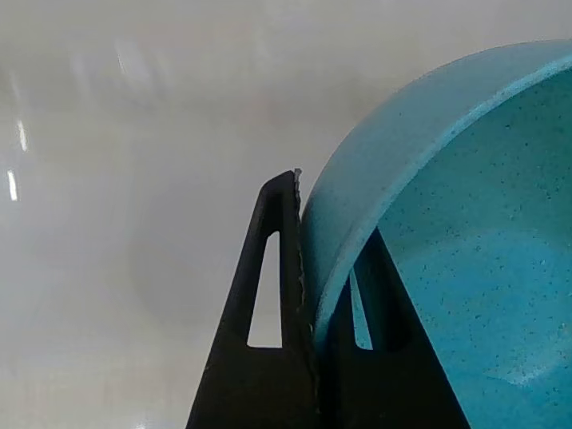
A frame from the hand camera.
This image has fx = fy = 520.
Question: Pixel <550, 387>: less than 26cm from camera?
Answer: yes

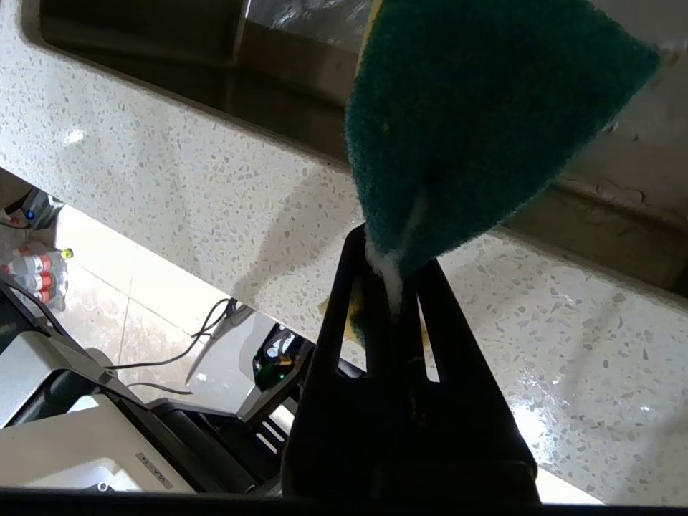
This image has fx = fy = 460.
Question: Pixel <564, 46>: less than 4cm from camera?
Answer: no

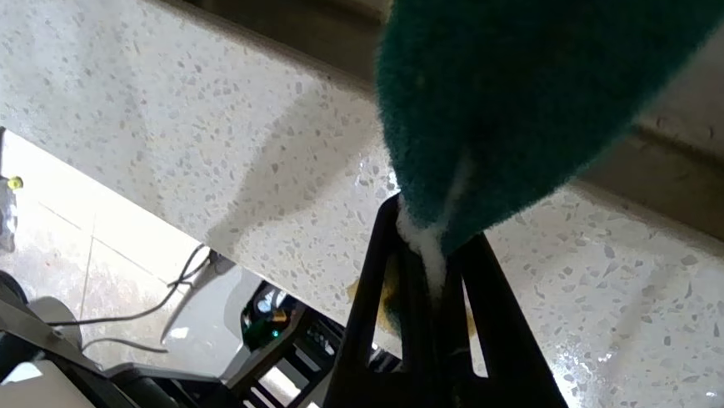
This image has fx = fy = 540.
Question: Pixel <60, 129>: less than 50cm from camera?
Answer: yes

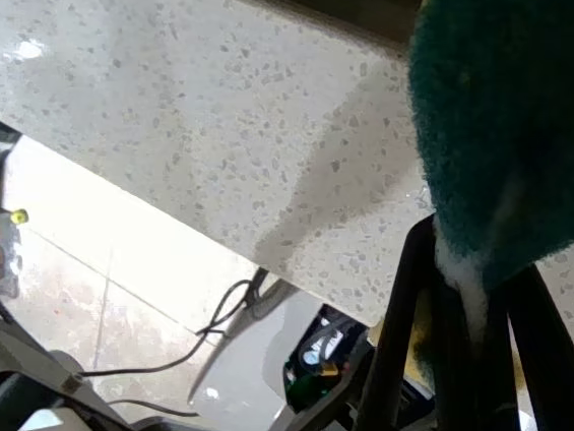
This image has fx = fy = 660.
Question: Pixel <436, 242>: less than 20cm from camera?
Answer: yes

